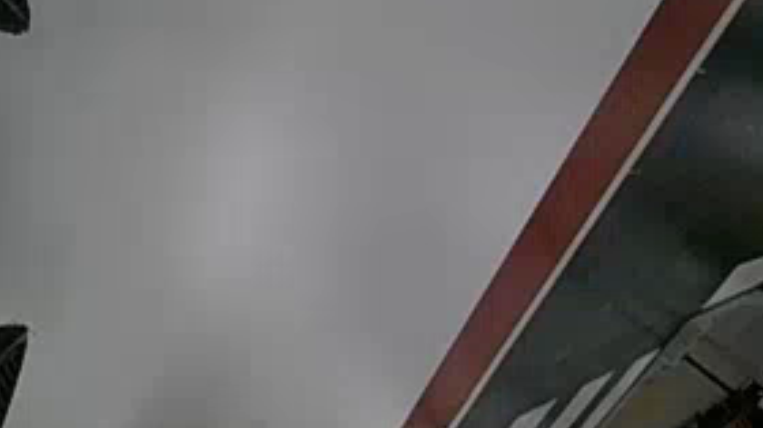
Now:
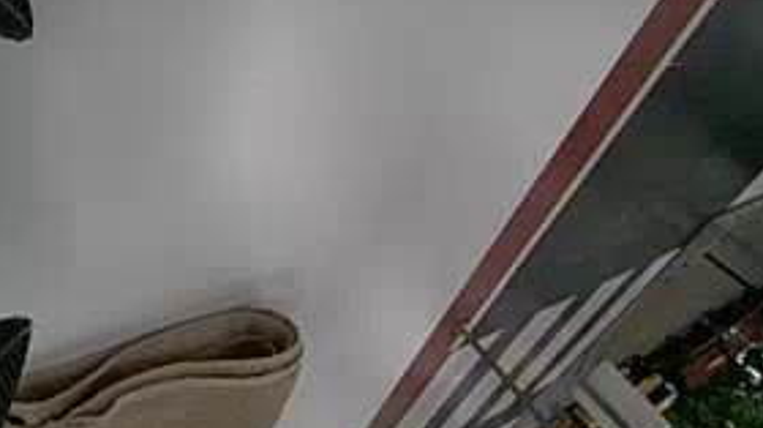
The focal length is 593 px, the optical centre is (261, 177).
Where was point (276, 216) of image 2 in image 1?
[197, 375]
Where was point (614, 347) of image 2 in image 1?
out of view
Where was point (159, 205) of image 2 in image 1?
[75, 376]
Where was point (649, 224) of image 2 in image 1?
[625, 326]
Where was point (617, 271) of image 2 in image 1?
[598, 372]
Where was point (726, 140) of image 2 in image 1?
[692, 243]
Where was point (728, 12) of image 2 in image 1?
[680, 125]
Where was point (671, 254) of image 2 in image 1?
[650, 356]
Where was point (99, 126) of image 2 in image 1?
[13, 314]
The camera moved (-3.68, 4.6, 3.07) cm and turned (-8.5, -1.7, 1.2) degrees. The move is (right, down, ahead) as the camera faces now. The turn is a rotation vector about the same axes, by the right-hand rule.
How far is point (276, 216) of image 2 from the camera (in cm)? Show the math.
Same point in image 1: (197, 375)
Lens distortion: small
Without the rotation = (197, 375) rotated by (8.5, 1.7, -1.2) degrees = (220, 282)
Shift in y = 282 - 216 = 66 px
Pixels from centre = 282 - 177 = 105 px
Depth = (focal length * move down - pixels from centre * move ahead) / shift = (593 * 4.6 - 105 * 3.07) / 66 = (2727.8 - 322.35) / 66 = 2405.45 / 66 = 36.4 cm
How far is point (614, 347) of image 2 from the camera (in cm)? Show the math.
Same point in image 1: out of view, so can't triangulate
Depth ≈ 704.2 cm
